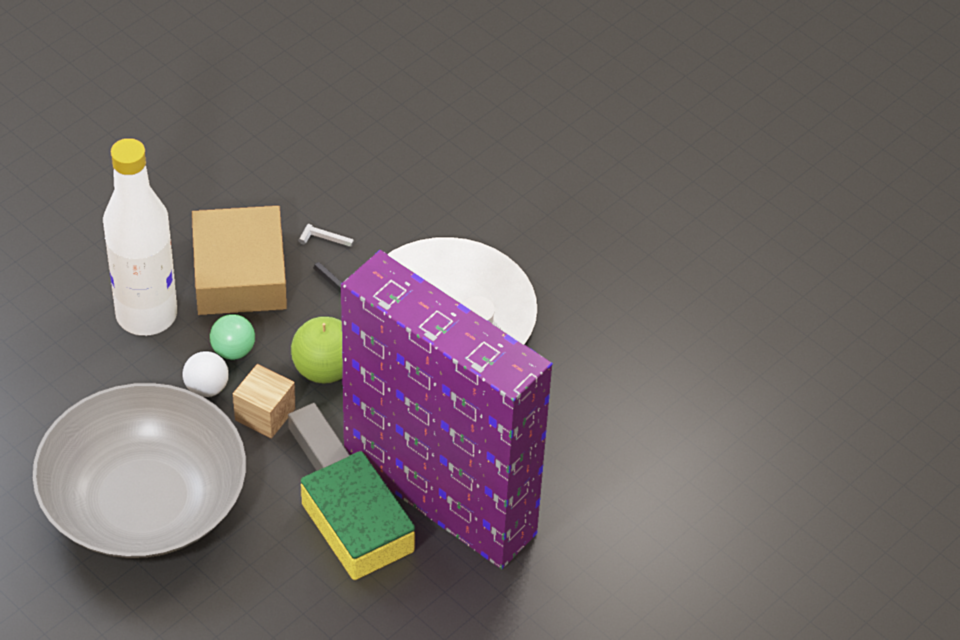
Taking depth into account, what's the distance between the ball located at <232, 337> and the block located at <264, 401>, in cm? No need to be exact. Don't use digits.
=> nine centimetres
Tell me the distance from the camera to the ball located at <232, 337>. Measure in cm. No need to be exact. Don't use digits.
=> two hundred thirty-five centimetres
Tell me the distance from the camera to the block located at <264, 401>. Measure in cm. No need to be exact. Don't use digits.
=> two hundred thirty centimetres
